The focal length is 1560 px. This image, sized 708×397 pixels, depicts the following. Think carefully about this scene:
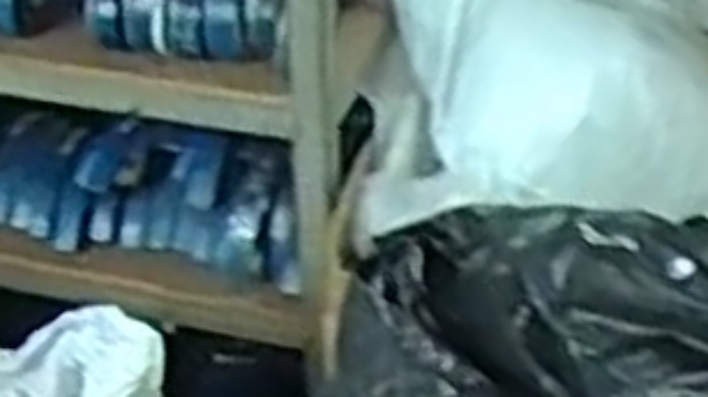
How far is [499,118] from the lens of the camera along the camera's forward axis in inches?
61.58

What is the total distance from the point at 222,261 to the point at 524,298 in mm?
735

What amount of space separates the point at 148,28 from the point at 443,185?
0.339 meters

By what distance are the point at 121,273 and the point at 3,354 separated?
183 mm

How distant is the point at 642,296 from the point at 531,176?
1.718 feet

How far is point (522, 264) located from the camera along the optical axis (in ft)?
3.583

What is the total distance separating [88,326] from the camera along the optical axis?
1567 millimetres

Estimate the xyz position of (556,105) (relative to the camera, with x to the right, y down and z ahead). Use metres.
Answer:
(0.193, -0.089, 1.555)

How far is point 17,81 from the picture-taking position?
5.462 feet

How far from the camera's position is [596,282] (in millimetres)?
1012

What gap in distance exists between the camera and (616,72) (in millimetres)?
1541

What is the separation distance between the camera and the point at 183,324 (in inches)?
72.76

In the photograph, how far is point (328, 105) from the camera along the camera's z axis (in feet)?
5.440

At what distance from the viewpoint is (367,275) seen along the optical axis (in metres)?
1.260

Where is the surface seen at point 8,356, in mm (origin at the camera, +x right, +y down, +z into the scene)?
(-385, 175, 1711)

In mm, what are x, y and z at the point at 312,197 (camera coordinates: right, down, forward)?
(-43, -1, 1617)

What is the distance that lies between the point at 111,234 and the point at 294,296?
0.884ft

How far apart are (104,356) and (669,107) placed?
1.950 ft
